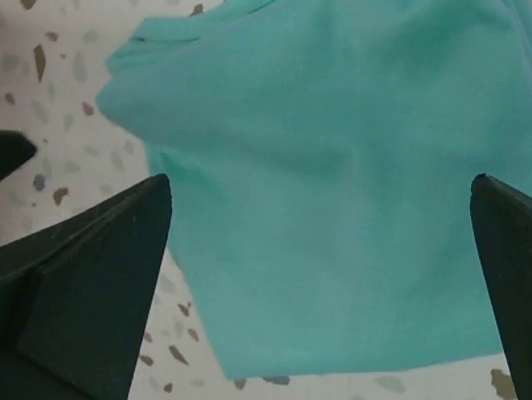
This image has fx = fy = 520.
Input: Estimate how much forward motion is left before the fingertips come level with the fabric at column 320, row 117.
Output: 83 mm.
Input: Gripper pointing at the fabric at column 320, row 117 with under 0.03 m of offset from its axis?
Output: no
